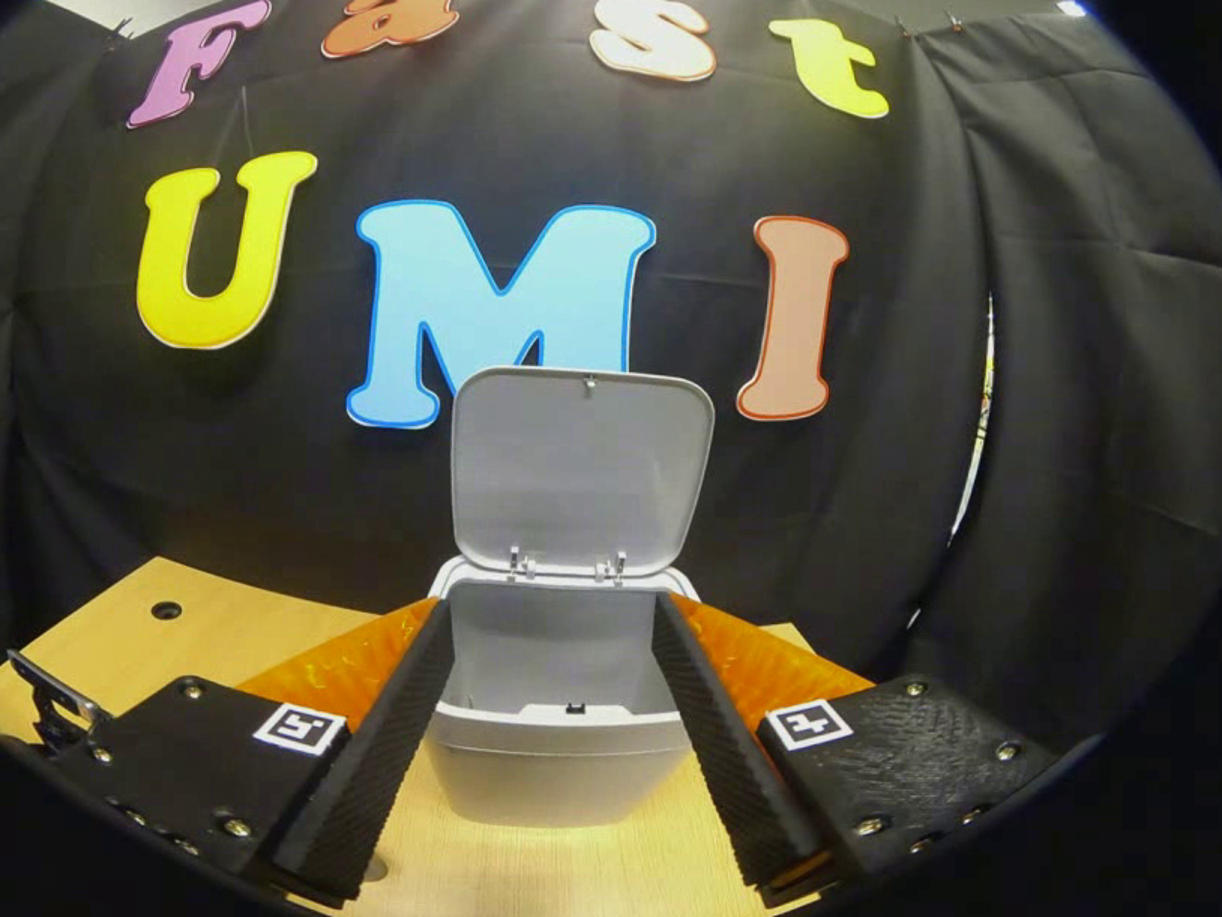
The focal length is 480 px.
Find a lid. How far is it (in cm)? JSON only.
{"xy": [583, 443], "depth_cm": 33.5}
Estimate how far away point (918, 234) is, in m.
0.52
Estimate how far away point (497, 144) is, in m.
0.51
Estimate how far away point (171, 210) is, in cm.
47.7
